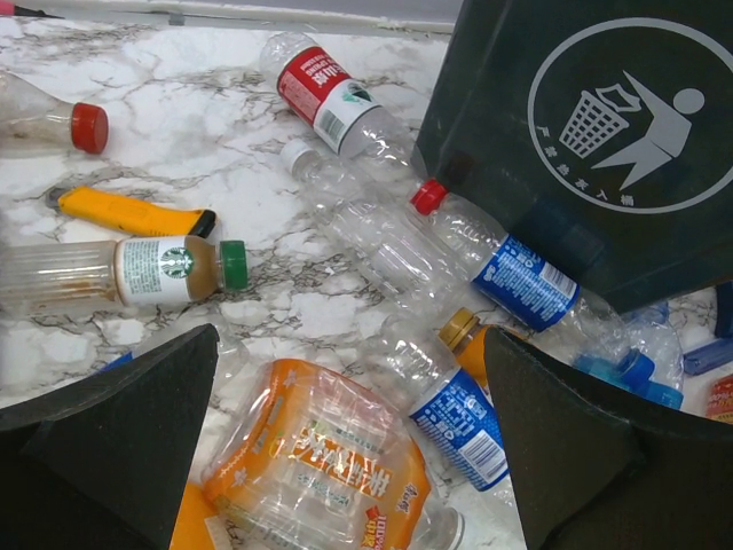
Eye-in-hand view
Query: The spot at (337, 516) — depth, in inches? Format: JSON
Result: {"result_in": 11.7}
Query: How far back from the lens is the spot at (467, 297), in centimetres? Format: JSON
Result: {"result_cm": 43.3}
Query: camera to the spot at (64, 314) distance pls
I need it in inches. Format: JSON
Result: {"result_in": 13.8}
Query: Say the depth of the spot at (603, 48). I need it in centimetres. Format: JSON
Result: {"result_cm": 25.4}
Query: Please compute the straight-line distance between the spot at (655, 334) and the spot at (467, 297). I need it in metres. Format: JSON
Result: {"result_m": 0.172}
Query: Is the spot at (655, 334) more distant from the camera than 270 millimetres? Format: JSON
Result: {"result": true}
